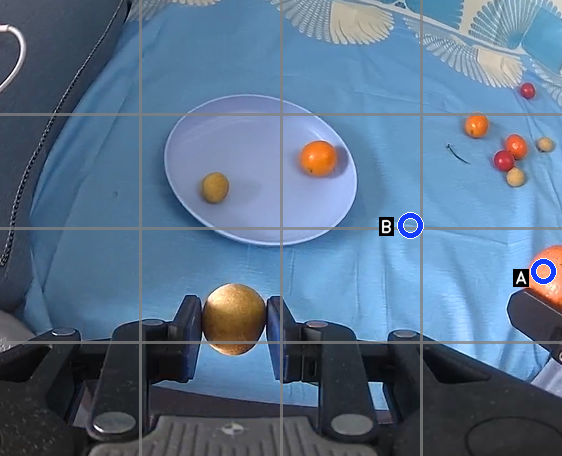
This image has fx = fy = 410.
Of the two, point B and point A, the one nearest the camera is point A.
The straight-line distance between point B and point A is two hundred seventy-nine millimetres.
